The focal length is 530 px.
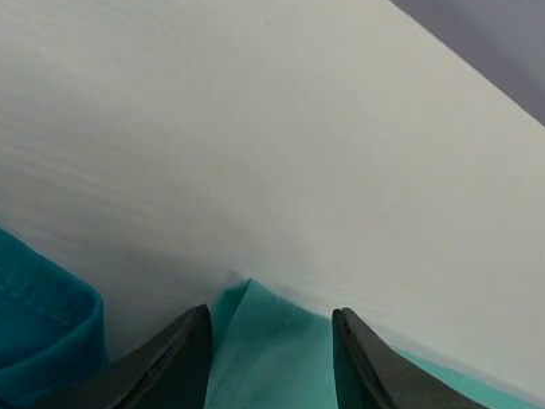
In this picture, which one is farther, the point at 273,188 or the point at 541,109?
the point at 541,109

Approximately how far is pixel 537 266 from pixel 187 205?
0.168 metres

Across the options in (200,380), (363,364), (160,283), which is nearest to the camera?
(363,364)

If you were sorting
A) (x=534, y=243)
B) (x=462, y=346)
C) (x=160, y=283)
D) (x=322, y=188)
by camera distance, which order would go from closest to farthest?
(x=160, y=283)
(x=322, y=188)
(x=462, y=346)
(x=534, y=243)

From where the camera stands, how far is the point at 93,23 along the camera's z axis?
5.57 inches

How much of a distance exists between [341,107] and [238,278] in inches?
2.64

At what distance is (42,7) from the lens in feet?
0.444

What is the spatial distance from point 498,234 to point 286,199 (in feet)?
0.346

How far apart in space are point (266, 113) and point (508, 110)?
0.117 metres

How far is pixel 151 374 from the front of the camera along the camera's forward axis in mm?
92

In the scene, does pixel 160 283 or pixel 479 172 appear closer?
pixel 160 283

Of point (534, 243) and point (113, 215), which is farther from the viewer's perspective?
point (534, 243)

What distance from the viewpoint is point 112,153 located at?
0.468 ft

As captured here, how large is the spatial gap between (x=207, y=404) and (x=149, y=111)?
0.086 m

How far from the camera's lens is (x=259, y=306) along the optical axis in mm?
162

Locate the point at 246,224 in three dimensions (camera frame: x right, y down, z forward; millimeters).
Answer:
(-8, 6, 162)

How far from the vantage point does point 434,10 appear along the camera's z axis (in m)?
0.194

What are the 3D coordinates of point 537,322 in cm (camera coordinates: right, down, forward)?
(12.2, 5.4, 23.4)

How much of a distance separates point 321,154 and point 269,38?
0.039 meters

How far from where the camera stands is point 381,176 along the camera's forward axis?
18.8 cm

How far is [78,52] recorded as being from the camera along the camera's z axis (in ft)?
0.457

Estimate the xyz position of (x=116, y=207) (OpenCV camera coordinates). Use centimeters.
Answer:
(-4.2, 0.1, 14.3)

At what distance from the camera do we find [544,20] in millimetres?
183
